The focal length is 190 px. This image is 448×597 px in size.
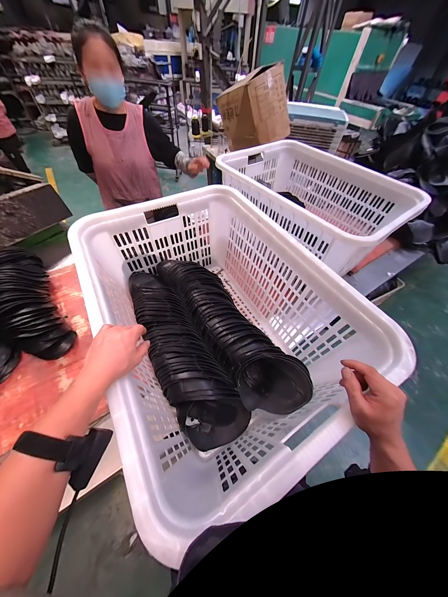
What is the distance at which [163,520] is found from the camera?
25.5cm

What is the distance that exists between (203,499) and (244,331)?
1.391 feet

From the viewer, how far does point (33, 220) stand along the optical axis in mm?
1050

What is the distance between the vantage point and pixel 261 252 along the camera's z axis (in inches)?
27.91

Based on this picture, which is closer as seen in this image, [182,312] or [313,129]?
[182,312]

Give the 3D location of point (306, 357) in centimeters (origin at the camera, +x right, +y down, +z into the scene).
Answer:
(30.5, 21.8, 71.2)

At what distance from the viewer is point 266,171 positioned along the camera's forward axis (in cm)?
120.3

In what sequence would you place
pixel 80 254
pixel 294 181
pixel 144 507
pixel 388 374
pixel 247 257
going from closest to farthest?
pixel 144 507
pixel 388 374
pixel 80 254
pixel 247 257
pixel 294 181

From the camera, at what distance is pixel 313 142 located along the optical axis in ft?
6.882

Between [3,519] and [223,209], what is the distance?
0.878m

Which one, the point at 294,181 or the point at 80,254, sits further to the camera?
the point at 294,181

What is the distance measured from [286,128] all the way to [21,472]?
2.309 m

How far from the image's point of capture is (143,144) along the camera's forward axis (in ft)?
3.469

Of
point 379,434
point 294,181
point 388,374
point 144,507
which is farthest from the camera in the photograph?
point 294,181

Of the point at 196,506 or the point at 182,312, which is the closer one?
the point at 196,506

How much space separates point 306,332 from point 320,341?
5.2cm

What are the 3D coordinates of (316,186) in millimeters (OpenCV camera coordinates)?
(572, -688, 1181)

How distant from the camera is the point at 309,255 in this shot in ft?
1.727

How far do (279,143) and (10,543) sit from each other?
1.581 m

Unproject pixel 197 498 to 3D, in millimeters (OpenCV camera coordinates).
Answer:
(-46, 349, 335)

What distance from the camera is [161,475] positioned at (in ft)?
1.034

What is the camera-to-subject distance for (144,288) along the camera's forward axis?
0.783m

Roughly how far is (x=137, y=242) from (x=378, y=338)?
0.811 m
